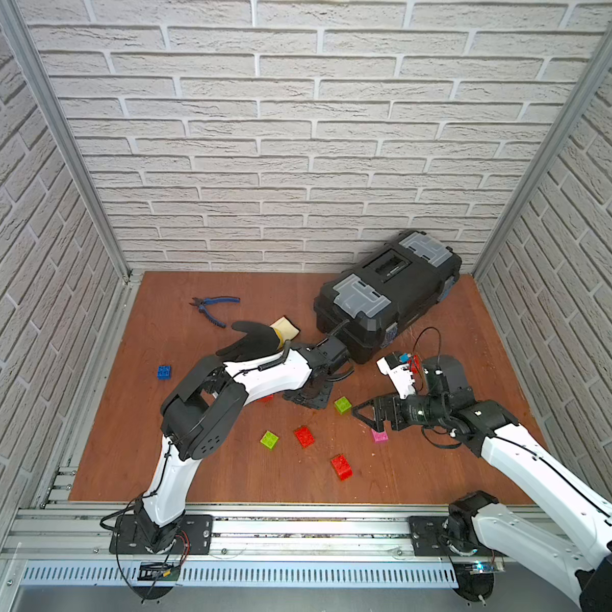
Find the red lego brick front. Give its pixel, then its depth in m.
(343, 469), 0.832 m
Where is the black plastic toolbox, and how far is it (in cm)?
(357, 312), 90.5 cm
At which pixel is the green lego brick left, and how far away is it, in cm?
(269, 439), 86.9 cm
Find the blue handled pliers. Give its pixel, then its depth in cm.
(202, 304), 112.5 cm
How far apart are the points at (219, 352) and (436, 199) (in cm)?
76.1
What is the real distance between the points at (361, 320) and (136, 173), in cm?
71.4
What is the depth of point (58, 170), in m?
0.905
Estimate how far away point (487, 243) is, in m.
1.162
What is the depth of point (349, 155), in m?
0.962
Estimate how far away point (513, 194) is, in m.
1.042
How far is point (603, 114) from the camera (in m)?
0.785
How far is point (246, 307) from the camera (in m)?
1.154
